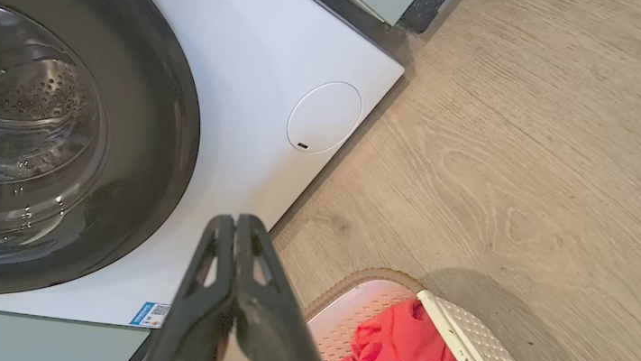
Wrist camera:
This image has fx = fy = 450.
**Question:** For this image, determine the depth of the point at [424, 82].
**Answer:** I'd estimate 64.2 centimetres.

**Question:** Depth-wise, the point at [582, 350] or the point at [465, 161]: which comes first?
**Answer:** The point at [582, 350].

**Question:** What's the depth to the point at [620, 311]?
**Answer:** Looks like 43.5 centimetres.

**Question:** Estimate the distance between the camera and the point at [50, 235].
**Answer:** Roughly 53.0 centimetres.

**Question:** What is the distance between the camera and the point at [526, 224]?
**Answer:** 50.5 centimetres, roughly.

